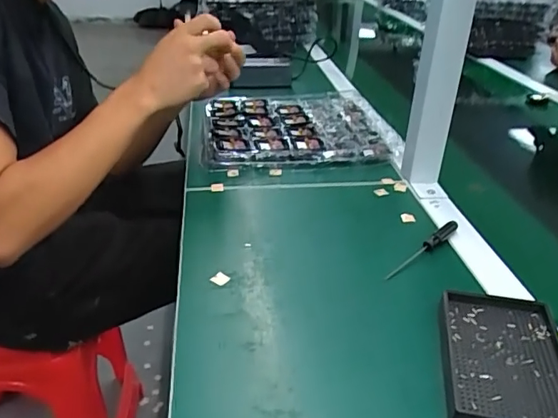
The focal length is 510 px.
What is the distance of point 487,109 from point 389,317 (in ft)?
4.246

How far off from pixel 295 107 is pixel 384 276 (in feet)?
1.467

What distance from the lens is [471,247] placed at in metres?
0.584

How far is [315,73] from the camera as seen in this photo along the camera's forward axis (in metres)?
1.158

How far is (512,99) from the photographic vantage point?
4.997ft

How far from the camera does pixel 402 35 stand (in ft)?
7.103

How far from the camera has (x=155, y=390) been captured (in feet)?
4.203

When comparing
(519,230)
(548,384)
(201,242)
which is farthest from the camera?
(519,230)

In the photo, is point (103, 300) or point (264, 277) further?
point (103, 300)

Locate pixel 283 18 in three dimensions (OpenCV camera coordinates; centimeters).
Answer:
(1.2, -51.2, 137.4)

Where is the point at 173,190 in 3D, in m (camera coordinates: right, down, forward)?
(-0.192, -0.033, 0.929)

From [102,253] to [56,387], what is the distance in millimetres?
268

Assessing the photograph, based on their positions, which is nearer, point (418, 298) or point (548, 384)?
point (548, 384)

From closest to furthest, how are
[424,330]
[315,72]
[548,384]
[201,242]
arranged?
[548,384] < [424,330] < [201,242] < [315,72]

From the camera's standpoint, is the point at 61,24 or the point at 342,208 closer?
the point at 342,208

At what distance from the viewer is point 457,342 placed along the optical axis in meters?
0.421

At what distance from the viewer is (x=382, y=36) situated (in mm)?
2291

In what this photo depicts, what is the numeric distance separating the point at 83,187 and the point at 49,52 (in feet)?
1.053

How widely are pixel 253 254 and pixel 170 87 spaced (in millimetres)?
257

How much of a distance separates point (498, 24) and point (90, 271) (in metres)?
1.264

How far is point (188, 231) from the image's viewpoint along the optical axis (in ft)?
1.915

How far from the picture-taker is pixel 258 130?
0.791 metres

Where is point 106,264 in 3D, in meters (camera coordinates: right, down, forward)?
(-0.270, 0.088, 0.801)
